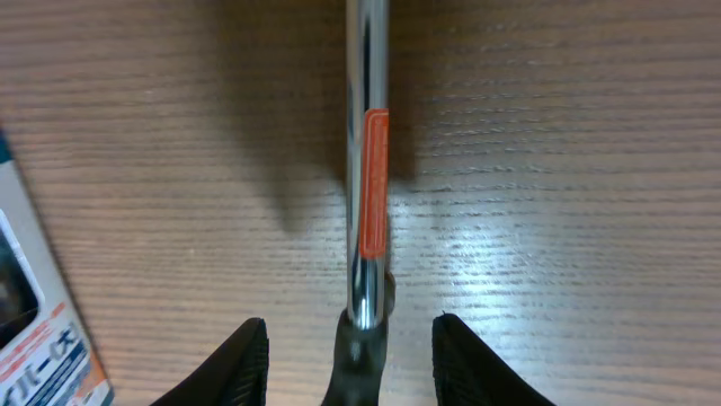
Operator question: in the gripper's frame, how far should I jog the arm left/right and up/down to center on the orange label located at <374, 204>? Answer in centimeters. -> Right 0.4 centimeters; up 3.5 centimeters.
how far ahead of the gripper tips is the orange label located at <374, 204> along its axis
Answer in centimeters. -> Roughly 0.6 centimeters.
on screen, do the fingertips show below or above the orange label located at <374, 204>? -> Below.
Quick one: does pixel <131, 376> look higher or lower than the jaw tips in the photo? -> Lower.
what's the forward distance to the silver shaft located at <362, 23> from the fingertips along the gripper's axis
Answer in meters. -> Roughly 0.013 meters.
